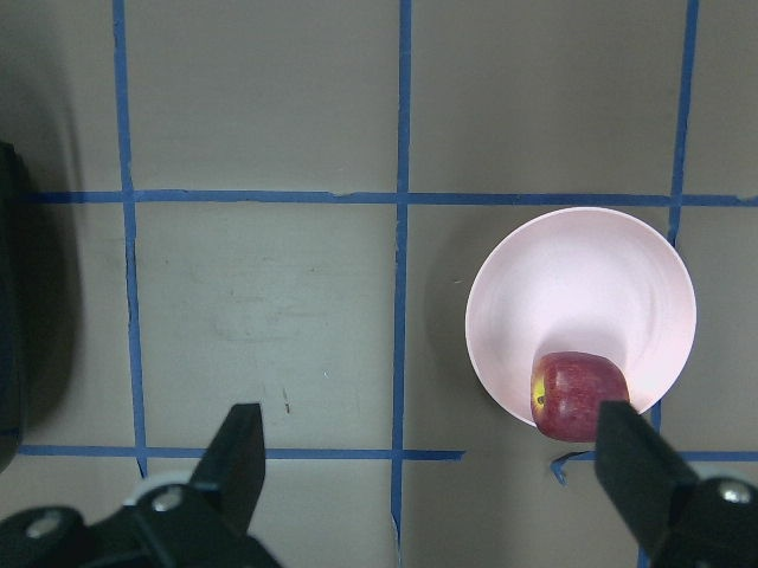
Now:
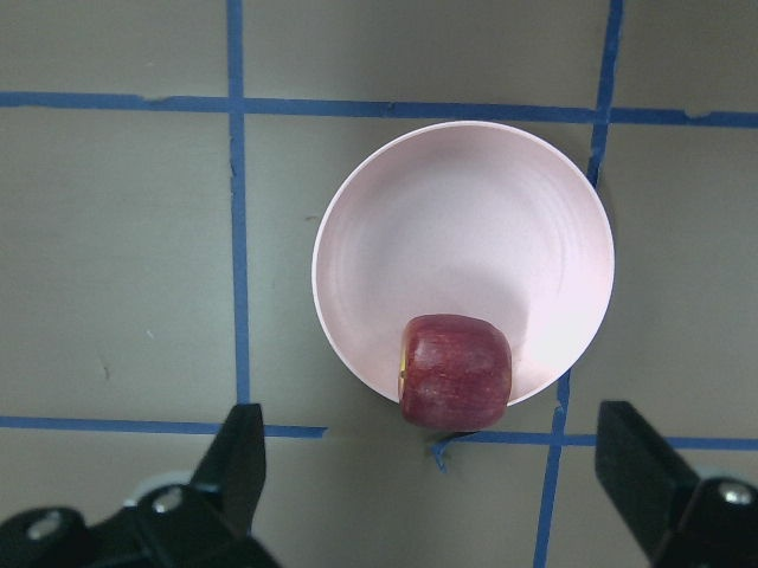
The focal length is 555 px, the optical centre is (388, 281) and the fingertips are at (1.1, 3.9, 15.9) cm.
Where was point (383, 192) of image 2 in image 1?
[515, 260]
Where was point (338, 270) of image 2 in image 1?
[481, 320]
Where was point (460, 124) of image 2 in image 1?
[576, 210]
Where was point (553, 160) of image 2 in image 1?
[645, 234]
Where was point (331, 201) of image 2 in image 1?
[480, 268]
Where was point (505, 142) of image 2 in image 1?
[607, 221]
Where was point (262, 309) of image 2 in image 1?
[415, 353]
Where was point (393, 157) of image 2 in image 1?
[525, 235]
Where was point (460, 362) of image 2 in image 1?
[593, 385]
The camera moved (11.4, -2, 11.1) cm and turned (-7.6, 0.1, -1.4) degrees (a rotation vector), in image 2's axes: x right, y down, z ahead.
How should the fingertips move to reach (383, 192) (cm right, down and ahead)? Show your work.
Same point in image 1: (515, 260)
Lens distortion: small
Corrected for the turn = (515, 260) rotated by (7.6, -0.1, 1.4) degrees = (517, 189)
Parallax in x = 517 − 383 = 134 px
Pixels from centre = 517 − 388 = 129 px
Depth = (focal length × move right − pixels from centre × move ahead) / parallax = (555 × 11.4 − 129 × 11.1) / 134 = (6327 − 1431.9) / 134 = 4895.1 / 134 = 36.5 cm
Right of the camera = (x − centre x) × depth / focal length = (383 − 388) × 36.5 / 555 = -0.3 cm
Down from the camera = (y − centre y) × depth / focal length = (192 − 281) × 36.5 / 555 = -5.9 cm
Offset = (right, down, depth) − fingertips = (-0.3, -5.9, 36.5) − (1.1, 3.9, 15.9) = (-1.4, -9.8, 20.6) cm
Between the fingers? no
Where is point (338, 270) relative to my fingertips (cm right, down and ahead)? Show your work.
Same point in image 1: (481, 320)
Lens distortion: small
Corrected for the turn = (481, 320) rotated by (7.6, -0.1, 1.4) degrees = (480, 249)
Parallax in x = 480 − 338 = 142 px
Pixels from centre = 480 − 388 = 92 px
Depth = (focal length × move right − pixels from centre × move ahead) / parallax = (555 × 11.4 − 92 × 11.1) / 142 = (6327 − 1021.2) / 142 = 5305.8 / 142 = 37.4 cm
Right of the camera = (x − centre x) × depth / focal length = (338 − 388) × 37.4 / 555 = -3.4 cm
Down from the camera = (y − centre y) × depth / focal length = (270 − 281) × 37.4 / 555 = -0.7 cm
Offset = (right, down, depth) − fingertips = (-3.4, -0.7, 37.4) − (1.1, 3.9, 15.9) = (-4.5, -4.6, 21.5) cm
Between the fingers? no
